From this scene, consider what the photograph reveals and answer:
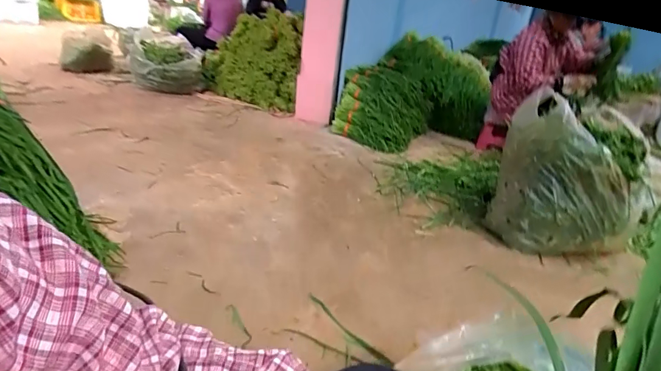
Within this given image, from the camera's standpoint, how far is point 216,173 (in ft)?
5.827

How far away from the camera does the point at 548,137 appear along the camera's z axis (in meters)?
1.512

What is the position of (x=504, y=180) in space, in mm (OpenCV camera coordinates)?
(715, -21, 1660)

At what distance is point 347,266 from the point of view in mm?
1339

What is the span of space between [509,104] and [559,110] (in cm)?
117.3

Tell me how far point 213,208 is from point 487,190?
1.367m

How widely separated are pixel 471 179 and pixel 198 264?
1.465m

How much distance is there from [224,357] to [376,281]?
3.445 ft

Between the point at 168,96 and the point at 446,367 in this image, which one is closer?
the point at 446,367

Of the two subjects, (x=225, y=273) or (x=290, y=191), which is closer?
(x=225, y=273)

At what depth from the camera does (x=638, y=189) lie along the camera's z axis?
4.765ft

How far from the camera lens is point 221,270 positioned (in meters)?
1.351

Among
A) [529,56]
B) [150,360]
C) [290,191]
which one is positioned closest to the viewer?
[150,360]

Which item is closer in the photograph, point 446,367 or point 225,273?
point 446,367

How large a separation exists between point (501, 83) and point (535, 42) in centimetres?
29.6

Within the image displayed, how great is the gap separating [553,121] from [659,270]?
56.51 inches

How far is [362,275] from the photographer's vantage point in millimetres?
1307

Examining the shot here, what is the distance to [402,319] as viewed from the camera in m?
1.208

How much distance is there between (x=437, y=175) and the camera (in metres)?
2.244

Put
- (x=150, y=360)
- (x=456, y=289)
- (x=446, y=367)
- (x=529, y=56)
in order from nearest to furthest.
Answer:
(x=150, y=360) < (x=446, y=367) < (x=456, y=289) < (x=529, y=56)

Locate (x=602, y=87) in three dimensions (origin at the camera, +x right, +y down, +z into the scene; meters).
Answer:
(1.580, -0.572, 2.353)

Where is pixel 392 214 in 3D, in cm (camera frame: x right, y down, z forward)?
(25.9, 12.0, 167.7)

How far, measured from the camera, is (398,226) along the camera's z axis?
159.5cm
